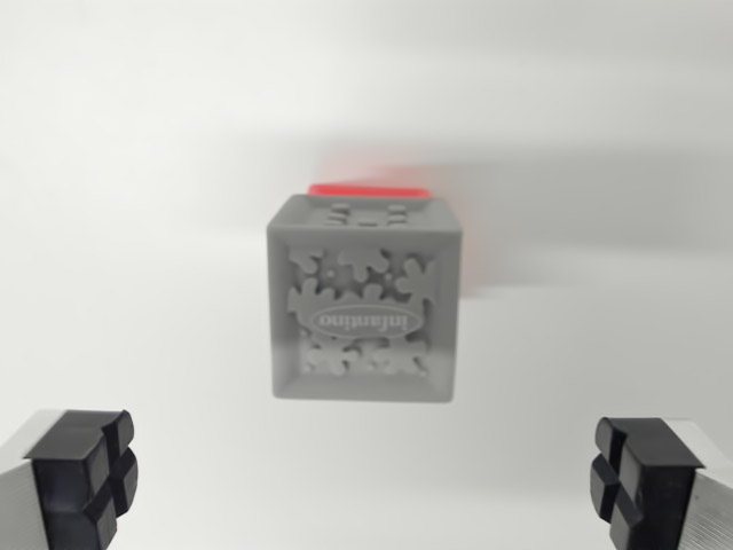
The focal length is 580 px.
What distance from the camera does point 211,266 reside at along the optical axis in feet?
0.91

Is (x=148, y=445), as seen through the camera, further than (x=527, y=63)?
Yes

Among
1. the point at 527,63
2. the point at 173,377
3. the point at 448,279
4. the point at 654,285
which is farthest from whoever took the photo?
the point at 173,377

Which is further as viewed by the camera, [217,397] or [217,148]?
[217,397]

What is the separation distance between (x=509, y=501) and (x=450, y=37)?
232 mm

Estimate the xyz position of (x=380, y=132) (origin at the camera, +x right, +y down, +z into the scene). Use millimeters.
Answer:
(2, -64, 258)

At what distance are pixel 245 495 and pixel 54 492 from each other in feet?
0.78

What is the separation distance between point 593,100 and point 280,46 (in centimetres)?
13.7

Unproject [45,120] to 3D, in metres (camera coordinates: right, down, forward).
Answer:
(-0.147, -0.069, 0.260)

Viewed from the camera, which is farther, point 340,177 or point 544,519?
point 544,519

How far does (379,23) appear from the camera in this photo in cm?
24.6

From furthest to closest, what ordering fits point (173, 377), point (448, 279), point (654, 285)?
point (173, 377), point (654, 285), point (448, 279)

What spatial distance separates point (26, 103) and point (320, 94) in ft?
0.43

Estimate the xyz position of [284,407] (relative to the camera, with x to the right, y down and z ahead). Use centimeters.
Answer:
(-4.7, 6.7, 29.6)

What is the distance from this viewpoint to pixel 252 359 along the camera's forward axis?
0.29 metres

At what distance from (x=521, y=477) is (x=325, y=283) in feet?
0.63

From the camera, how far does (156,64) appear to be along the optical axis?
253 mm

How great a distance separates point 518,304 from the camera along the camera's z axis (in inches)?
10.92

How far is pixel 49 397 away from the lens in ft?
0.98

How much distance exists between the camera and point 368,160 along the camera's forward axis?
0.26m

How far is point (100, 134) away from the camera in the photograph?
261mm

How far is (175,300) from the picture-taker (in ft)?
0.93

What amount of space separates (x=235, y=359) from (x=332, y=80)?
141mm
